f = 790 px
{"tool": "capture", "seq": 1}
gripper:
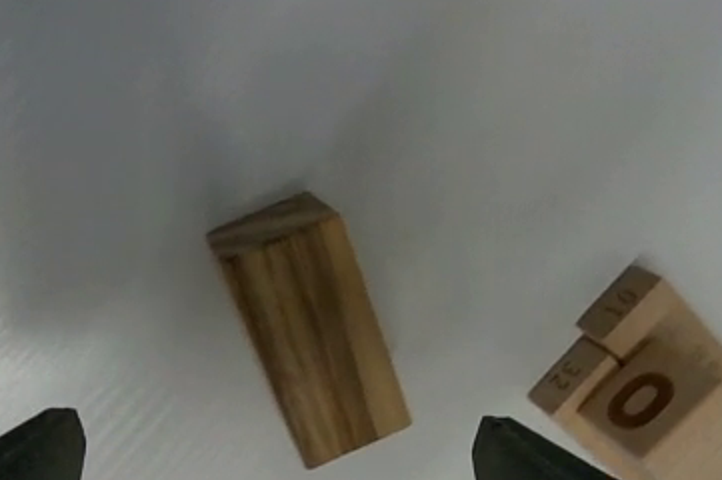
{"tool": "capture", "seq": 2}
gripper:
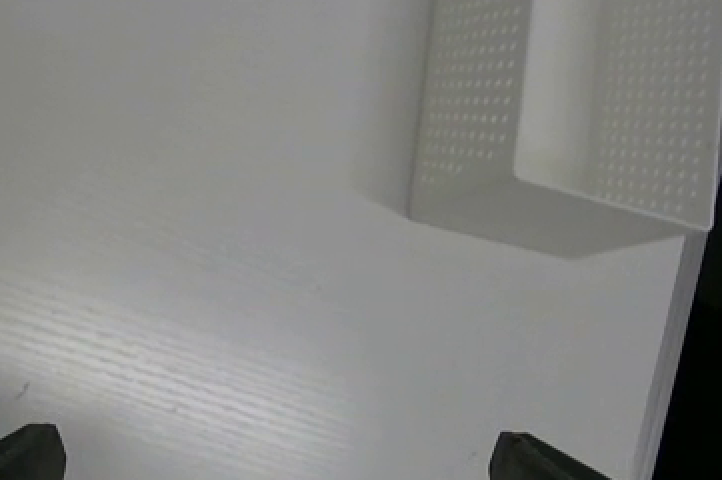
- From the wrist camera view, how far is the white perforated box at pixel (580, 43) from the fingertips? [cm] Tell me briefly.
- About 44.6 cm.
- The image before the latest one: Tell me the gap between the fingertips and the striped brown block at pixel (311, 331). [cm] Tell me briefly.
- Looks like 4.2 cm.
